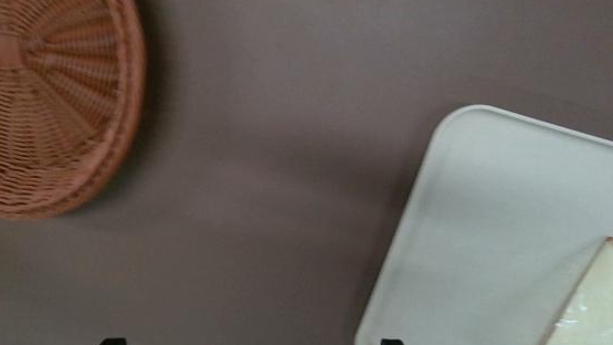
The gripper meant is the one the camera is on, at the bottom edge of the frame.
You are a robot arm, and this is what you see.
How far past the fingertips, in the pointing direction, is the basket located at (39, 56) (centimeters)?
24.4 cm
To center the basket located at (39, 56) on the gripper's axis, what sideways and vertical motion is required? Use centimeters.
left 20.9 cm; up 14.8 cm
